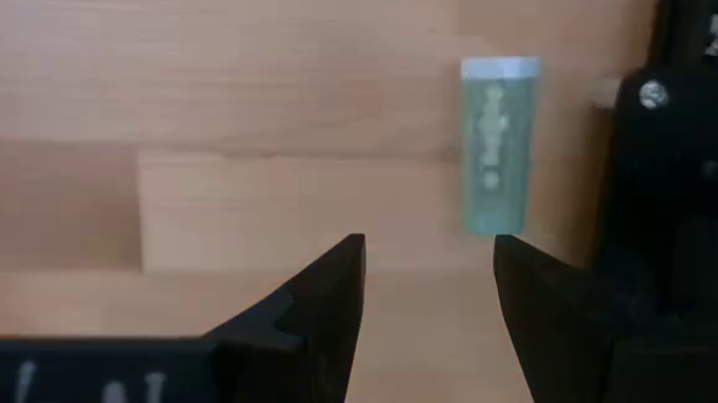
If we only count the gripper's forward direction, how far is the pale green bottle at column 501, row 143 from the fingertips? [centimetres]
4.5 cm.
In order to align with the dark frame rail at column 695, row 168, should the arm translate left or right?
Right.
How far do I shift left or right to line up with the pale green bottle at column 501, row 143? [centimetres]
Right 2.7 cm.
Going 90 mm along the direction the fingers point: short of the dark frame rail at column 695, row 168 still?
No.
